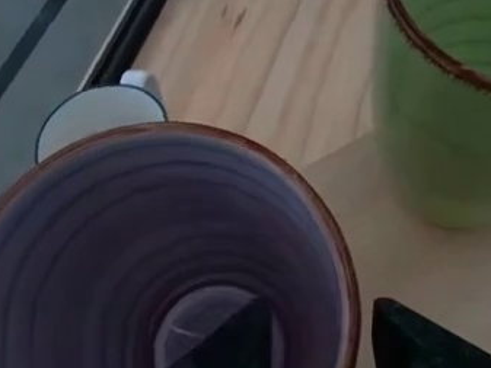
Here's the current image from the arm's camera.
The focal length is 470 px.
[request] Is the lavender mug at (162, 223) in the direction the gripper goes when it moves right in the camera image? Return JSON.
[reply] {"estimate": "no"}
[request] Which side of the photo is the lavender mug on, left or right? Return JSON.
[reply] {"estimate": "left"}
